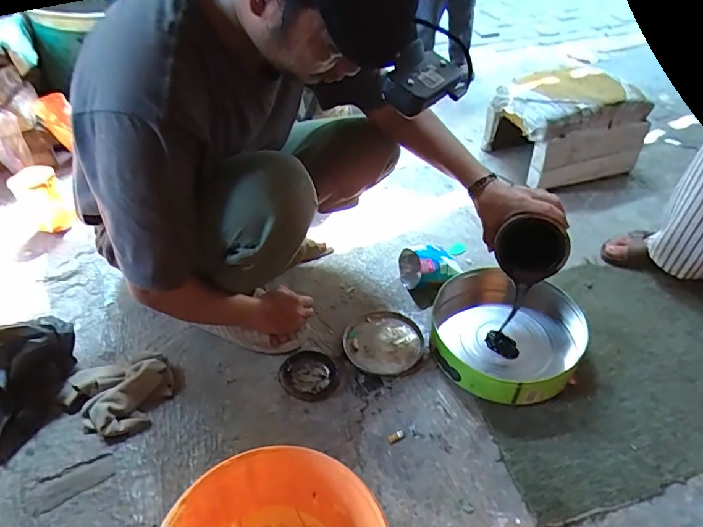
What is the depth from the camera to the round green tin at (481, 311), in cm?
81.0
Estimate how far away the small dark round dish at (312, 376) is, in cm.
78.7
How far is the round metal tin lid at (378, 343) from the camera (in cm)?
85.2
